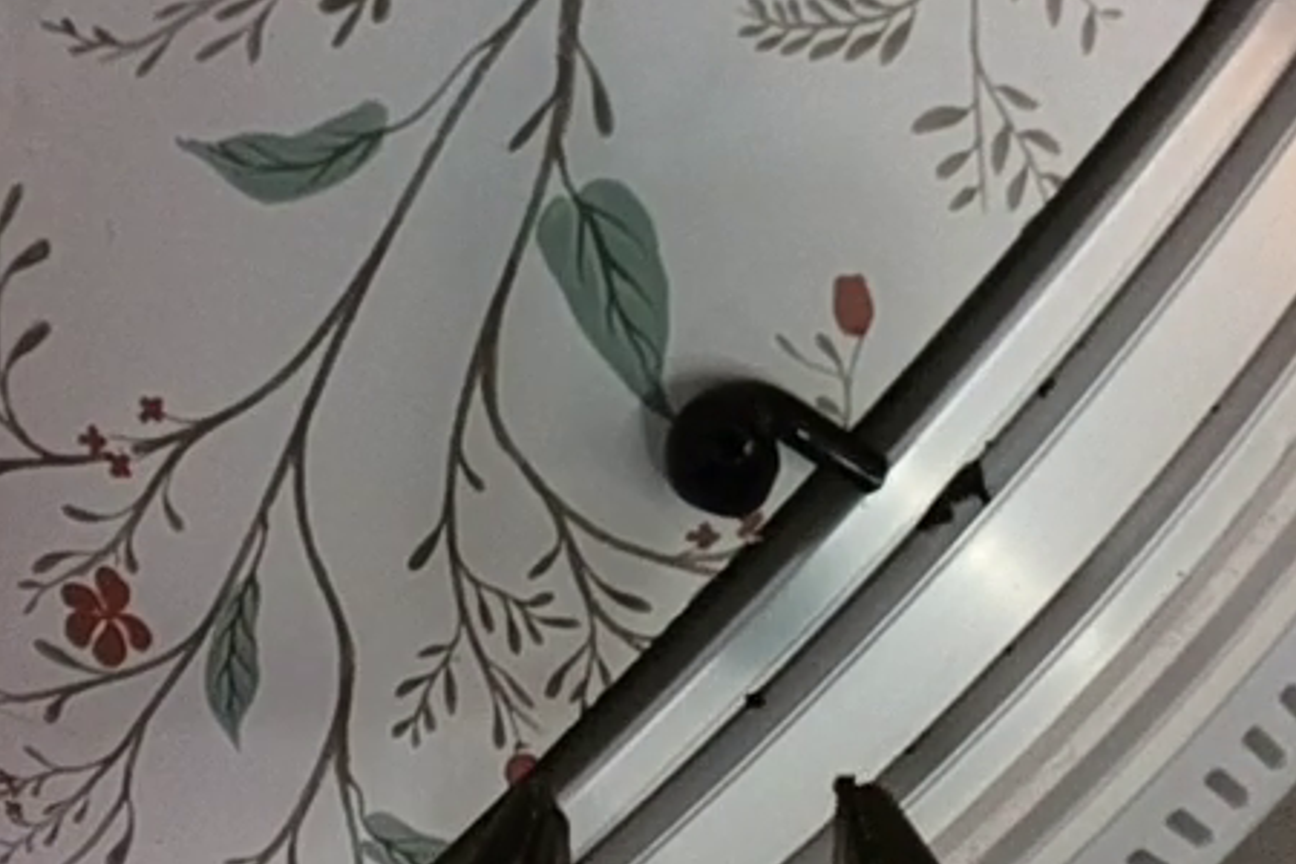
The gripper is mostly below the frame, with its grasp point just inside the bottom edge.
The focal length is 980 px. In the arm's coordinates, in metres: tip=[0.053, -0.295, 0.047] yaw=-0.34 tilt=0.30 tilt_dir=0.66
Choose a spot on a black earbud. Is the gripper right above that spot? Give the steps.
Black earbud: at (738, 447)
Going straight down, the gripper lands at: (652, 625)
Error right in the picture ≈ 0.011 m
Error up in the picture ≈ 0.028 m
Picture right, in the arm's axes = (cos(yaw), sin(yaw)) = (cos(-0.34), sin(-0.34)) = (0.943, -0.333)
Picture up, in the arm's axes = (-sin(yaw), cos(yaw)) = (0.333, 0.943)
Move = error right * picture right + error up * picture up = 0.011 * (0.943, -0.333) + 0.028 * (0.333, 0.943) = (0.020, 0.023) m
Target = tip + move = (0.053, -0.295) + (0.020, 0.023) = (0.073, -0.272) m
Distance to move = sqrt(0.020^2 + 0.023^2) = 0.030 m
Lined up (within 0.02 m)? 0.030 >= 0.02, so no
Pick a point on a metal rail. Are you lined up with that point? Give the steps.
Metal rail: at (1170, 514)
Going straight down, the gripper lands at: (652, 625)
Error right in the picture ≈ 0.085 m
Error up in the picture ≈ 0.009 m
Picture right, in the arm's axes = (cos(yaw), sin(yaw)) = (cos(-0.34), sin(-0.34)) = (0.943, -0.333)
Picture up, in the arm's axes = (-sin(yaw), cos(yaw)) = (0.333, 0.943)
Move = error right * picture right + error up * picture up = 0.085 * (0.943, -0.333) + 0.009 * (0.333, 0.943) = (0.083, -0.020) m
Target = tip + move = (0.053, -0.295) + (0.083, -0.020) = (0.136, -0.315) m
Distance to move = sqrt(0.083^2 + (-0.020)^2) = 0.085 m
Lined up (within 0.02 m)? 0.085 >= 0.02, so no
